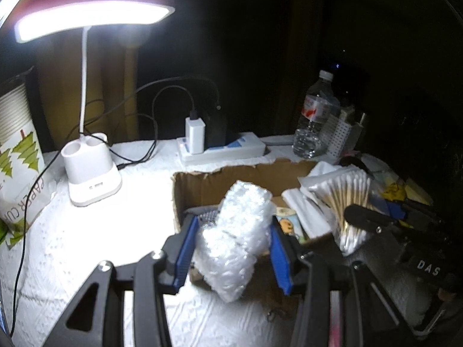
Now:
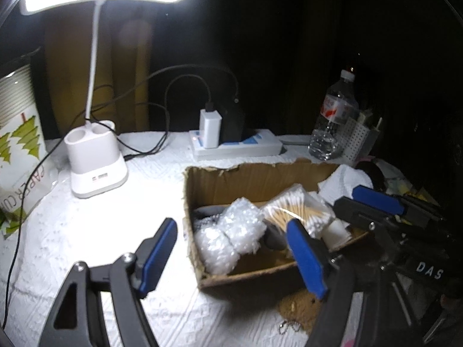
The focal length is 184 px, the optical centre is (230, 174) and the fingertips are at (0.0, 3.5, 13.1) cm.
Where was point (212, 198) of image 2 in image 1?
[199, 200]
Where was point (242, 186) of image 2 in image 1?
[226, 187]
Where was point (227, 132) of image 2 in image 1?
[212, 137]
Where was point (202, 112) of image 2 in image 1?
[187, 120]
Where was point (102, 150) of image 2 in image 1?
[96, 160]
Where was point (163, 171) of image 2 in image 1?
[154, 177]
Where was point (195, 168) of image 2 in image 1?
[182, 173]
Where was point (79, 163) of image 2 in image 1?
[76, 174]
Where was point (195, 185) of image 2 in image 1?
[183, 188]
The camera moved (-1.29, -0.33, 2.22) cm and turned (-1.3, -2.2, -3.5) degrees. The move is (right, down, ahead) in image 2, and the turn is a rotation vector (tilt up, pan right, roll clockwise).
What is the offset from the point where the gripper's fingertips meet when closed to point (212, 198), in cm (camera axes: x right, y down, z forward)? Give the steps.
Match in image 1: (199, 200)
Lens distortion: small
Without the rotation = (199, 200) rotated by (1.3, 2.2, 3.5) degrees = (205, 194)
Disparity in x = 205 − 212 = -7 px, too small to triangulate
Estimated depth ≈ 24.0 cm
Right of the camera ≈ -2.4 cm
Down from the camera ≈ 3.3 cm
Offset = (right, down, depth) − fingertips = (-2.4, 3.3, 24.0) − (0.0, 3.5, 13.1) = (-2.4, -0.2, 10.9) cm
If I closed now, would that point be between the fingertips? no
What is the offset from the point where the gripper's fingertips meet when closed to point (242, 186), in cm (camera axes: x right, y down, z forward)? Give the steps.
Match in image 1: (226, 187)
Lens distortion: small
Without the rotation = (226, 187) rotated by (1.3, 2.2, 3.5) degrees = (232, 183)
Disparity in x = 232 − 242 = -10 px
Pixels from centre = 232 − 230 = 2 px
Depth = (focal length × move right − pixels from centre × move ahead) / disparity = (184 × (-1.29) − 2 × 2.22) / (-10) = (-237.36 − 4.44) / (-10) = -241.8 / (-10) = 24.2 cm
Right of the camera = (x − centre x) × depth / focal length = (242 − 230) × 24.2 / 184 = 1.6 cm
Down from the camera = (y − centre y) × depth / focal length = (186 − 174) × 24.2 / 184 = 1.6 cm
Offset = (right, down, depth) − fingertips = (1.6, 1.6, 24.2) − (0.0, 3.5, 13.1) = (1.6, -1.9, 11.1) cm
If I closed now, would that point be between the fingertips? no
